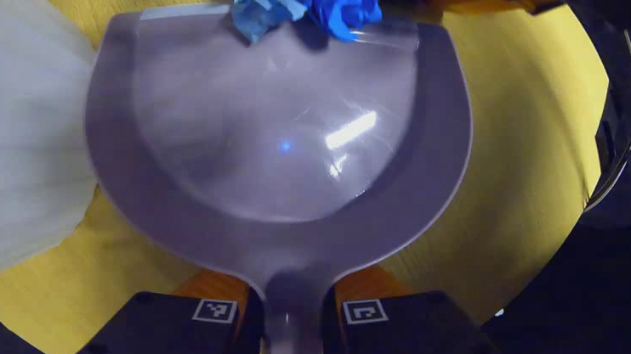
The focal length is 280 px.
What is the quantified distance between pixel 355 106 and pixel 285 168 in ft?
0.185

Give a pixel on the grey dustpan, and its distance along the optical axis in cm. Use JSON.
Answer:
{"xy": [277, 150], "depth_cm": 14.6}

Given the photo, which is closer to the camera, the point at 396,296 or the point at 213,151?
the point at 396,296

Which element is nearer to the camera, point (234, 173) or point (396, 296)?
point (396, 296)

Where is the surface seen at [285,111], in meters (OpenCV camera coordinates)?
(-0.016, -0.040, 0.142)

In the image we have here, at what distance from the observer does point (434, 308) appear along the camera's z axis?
0.253 ft

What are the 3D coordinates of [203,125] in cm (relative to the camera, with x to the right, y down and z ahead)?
(-6.0, -3.1, 13.5)

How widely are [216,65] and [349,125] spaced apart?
83 mm

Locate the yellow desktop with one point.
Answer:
[536, 118]

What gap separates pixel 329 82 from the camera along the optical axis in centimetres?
14.3

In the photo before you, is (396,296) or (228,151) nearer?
(396,296)

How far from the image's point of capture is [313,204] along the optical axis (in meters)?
0.152

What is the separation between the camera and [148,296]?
0.249 ft

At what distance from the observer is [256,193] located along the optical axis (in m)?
0.146

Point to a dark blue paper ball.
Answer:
(343, 1)

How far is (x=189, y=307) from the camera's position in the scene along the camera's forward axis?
7.6 centimetres

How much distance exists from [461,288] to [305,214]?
7.43 inches

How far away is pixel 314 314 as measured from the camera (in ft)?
0.348

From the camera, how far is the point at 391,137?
0.509ft

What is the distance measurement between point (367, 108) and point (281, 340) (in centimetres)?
14.3
